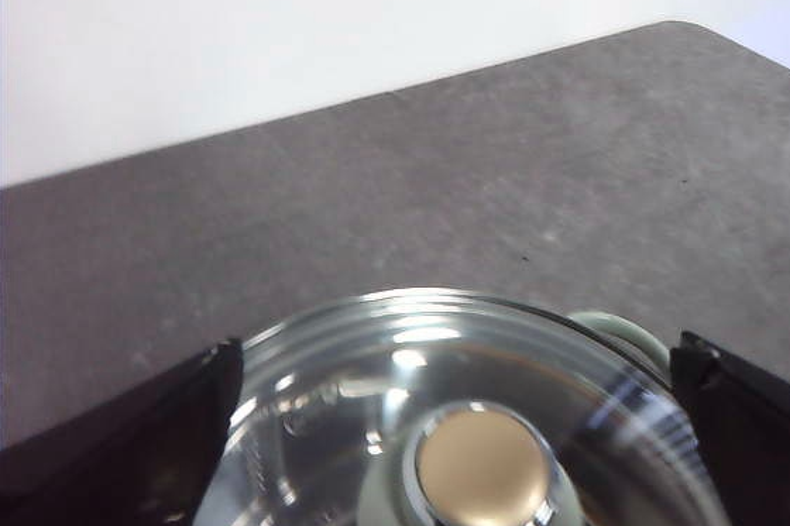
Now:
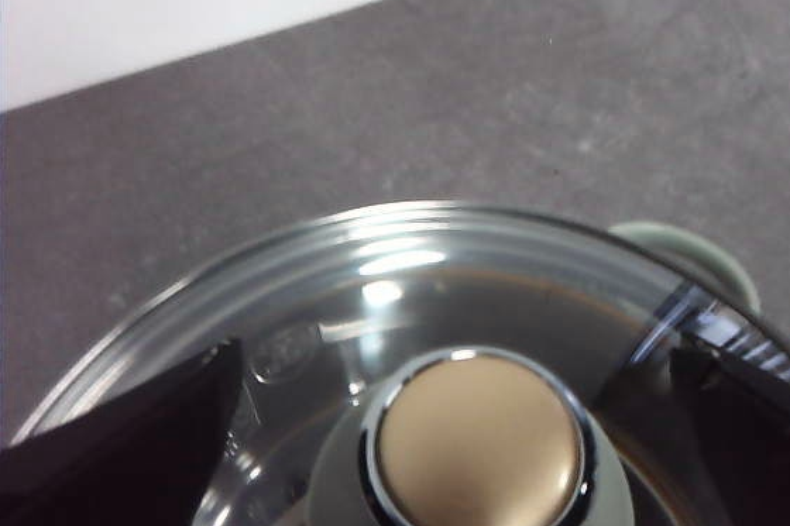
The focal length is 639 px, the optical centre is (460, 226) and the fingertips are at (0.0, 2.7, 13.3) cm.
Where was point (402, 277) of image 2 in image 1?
[410, 348]
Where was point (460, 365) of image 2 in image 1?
[473, 413]
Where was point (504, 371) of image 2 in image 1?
[501, 420]
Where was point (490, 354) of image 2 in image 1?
[492, 408]
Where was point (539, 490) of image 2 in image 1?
[523, 498]
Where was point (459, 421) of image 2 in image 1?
[471, 450]
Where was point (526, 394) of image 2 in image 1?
[516, 436]
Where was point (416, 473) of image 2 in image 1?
[443, 481]
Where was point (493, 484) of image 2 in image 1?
[492, 493]
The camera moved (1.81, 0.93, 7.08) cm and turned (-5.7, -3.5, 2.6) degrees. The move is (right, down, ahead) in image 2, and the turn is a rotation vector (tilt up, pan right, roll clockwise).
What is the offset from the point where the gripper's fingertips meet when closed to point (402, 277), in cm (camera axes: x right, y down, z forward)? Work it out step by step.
Match in image 1: (410, 348)
Lens distortion: small
Without the rotation = (410, 348) rotated by (5.7, 3.5, -2.6) degrees = (454, 284)
Disparity in x = 454 - 402 = 52 px
Pixels from centre = 454 - 460 = -6 px
Depth = (focal length * move right - pixels from centre * move ahead) / disparity = (639 * 1.81 - (-6) * 7.08) / 52 = (1156.59 - (-42.48)) / 52 = 1199.07 / 52 = 23.1 cm
Right of the camera = (x - centre x) * depth / focal length = (402 - 460) * 23.1 / 639 = -2.1 cm
Down from the camera = (y - centre y) * depth / focal length = (277 - 226) * 23.1 / 639 = 1.8 cm
Offset = (right, down, depth) - fingertips = (-2.1, 1.8, 23.1) - (0.0, 2.7, 13.3) = (-2.1, -0.9, 9.8) cm
Would the fingertips close on that exact spot? no
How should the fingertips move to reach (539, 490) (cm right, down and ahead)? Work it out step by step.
Match in image 1: (523, 498)
Lens distortion: small
Without the rotation = (523, 498) rotated by (5.7, 3.5, -2.6) degrees = (570, 424)
Disparity in y = 424 - 490 = -66 px
Pixels from centre = 424 - 226 = 198 px
Depth = (focal length * move down - pixels from centre * move ahead) / disparity = (639 * 0.93 - 198 * 7.08) / (-66) = (594.27 - 1401.84) / (-66) = -807.57 / (-66) = 12.2 cm
Right of the camera = (x - centre x) * depth / focal length = (539 - 460) * 12.2 / 639 = 1.5 cm
Down from the camera = (y - centre y) * depth / focal length = (490 - 226) * 12.2 / 639 = 5.0 cm
Offset = (right, down, depth) - fingertips = (1.5, 5.0, 12.2) - (0.0, 2.7, 13.3) = (1.5, 2.3, -1.1) cm
Would the fingertips close on that exact spot? no
